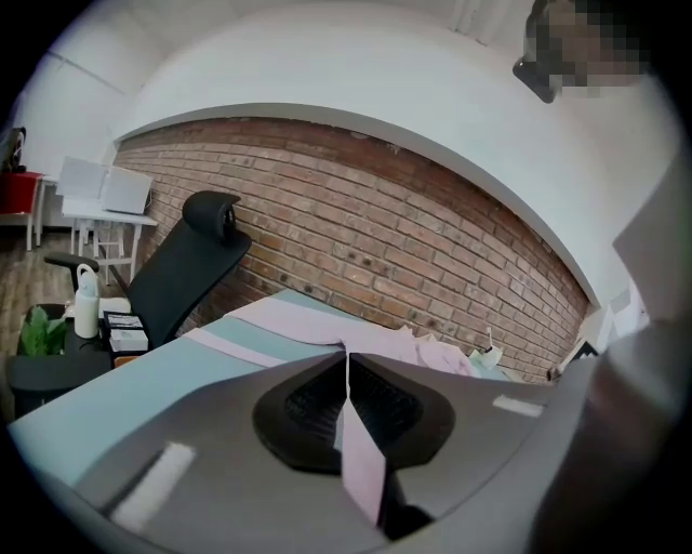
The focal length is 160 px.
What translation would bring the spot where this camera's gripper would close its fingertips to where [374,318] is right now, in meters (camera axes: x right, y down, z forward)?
(0.105, 0.112, 0.491)

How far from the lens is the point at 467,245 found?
1.820 feet

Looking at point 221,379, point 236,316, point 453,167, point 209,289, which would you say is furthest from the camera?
point 453,167

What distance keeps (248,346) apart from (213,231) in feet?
1.29

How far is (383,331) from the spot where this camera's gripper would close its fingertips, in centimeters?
39.9

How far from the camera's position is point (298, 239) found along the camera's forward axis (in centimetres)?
59.2

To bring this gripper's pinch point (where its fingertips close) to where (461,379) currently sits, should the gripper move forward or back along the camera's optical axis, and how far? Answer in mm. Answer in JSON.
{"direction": "back", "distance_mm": 55}

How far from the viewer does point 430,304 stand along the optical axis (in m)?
0.58

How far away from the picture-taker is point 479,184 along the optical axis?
478mm

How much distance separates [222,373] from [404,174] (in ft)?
2.46

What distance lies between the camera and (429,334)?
0.58 metres

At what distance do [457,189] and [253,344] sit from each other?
32.30 inches

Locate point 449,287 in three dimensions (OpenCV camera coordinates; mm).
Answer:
(408, 47, 574)

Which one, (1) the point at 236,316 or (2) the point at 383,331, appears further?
(2) the point at 383,331

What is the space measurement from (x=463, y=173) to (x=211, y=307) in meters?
1.23

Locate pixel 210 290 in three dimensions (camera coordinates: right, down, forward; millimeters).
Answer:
(-378, 43, 381)

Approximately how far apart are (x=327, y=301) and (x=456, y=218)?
605 mm

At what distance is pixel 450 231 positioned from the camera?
1.820ft

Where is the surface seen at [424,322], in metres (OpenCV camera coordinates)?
(0.313, 0.189, 0.592)

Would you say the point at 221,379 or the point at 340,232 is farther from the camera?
the point at 340,232

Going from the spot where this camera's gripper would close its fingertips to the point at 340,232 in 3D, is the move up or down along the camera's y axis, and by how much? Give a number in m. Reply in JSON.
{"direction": "up", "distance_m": 0.211}

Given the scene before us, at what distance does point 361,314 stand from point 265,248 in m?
0.46

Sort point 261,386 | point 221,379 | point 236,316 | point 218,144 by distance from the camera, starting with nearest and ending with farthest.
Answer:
point 261,386 < point 221,379 < point 236,316 < point 218,144

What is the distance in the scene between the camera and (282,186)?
0.58 meters

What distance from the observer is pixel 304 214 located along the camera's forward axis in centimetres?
58.3

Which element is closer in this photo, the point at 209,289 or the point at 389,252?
the point at 209,289

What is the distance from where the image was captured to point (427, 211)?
0.55m
